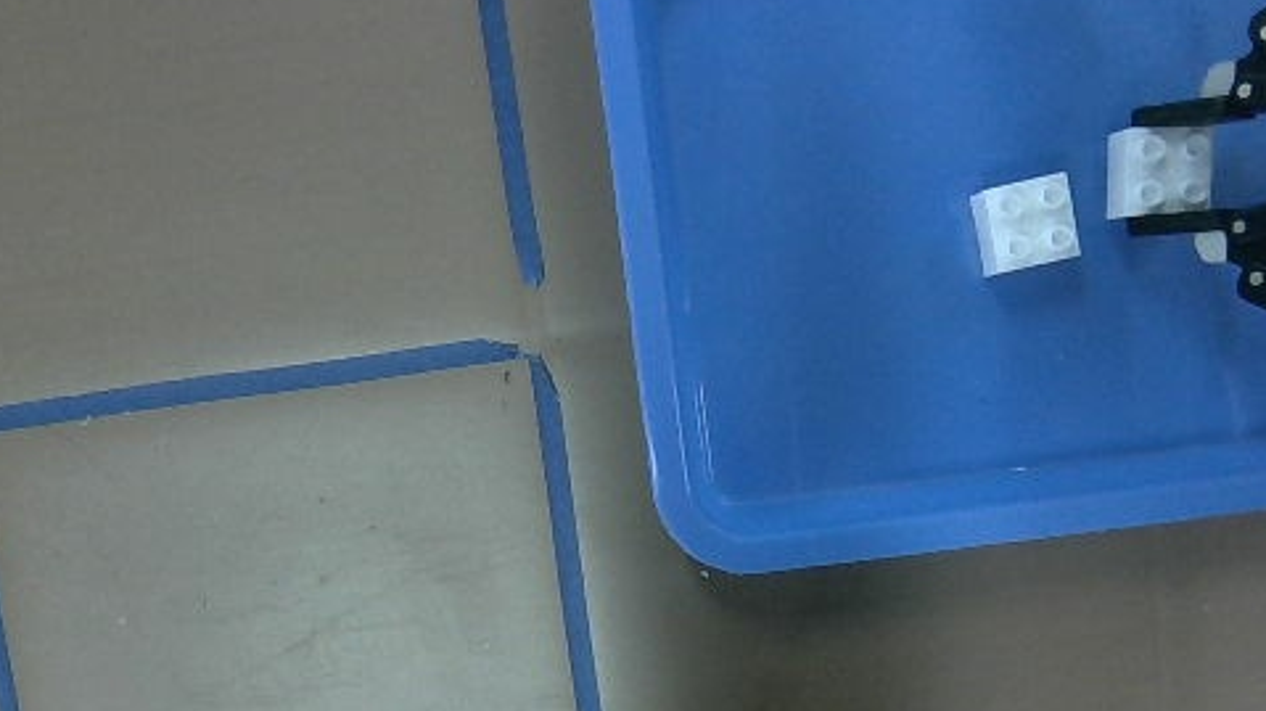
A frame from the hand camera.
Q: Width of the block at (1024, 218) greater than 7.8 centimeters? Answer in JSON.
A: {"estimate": false}
